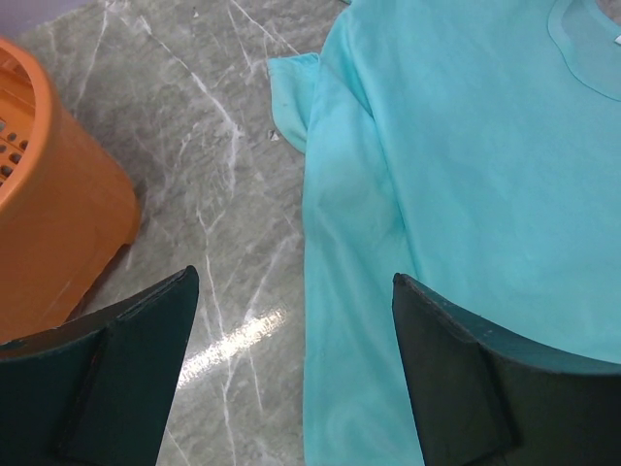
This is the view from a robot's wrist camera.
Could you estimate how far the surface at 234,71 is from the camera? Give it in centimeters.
42.3
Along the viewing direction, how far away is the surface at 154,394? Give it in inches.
4.3
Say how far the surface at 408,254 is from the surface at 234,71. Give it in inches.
10.9
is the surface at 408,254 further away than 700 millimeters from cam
no
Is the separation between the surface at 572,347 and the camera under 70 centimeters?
yes
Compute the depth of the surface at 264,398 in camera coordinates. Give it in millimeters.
327
